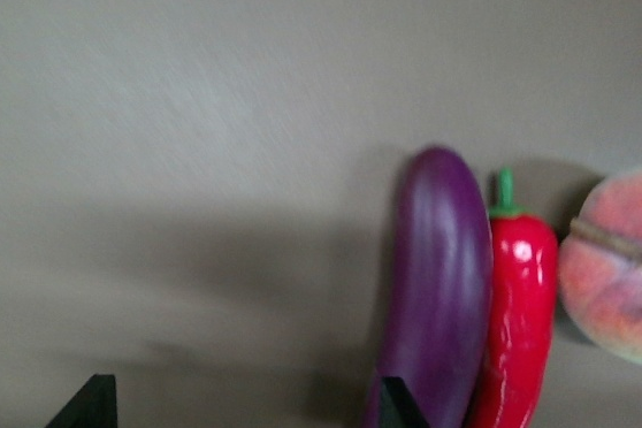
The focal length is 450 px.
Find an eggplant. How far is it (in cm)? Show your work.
Location: (436, 329)
Opposite edges: (387, 315), (486, 334)
Size in the image = √((486 − 387)² + (334 − 315)²) = 101 px
Physical size ≈ 4.0 cm
Distance = focal length × physical size / size in the image = 450 × 4.0 / 101 = 17.8 cm
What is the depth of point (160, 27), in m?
0.190
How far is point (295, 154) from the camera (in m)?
0.199
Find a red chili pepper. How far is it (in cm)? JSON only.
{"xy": [525, 245], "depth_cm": 18.5}
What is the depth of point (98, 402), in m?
0.135
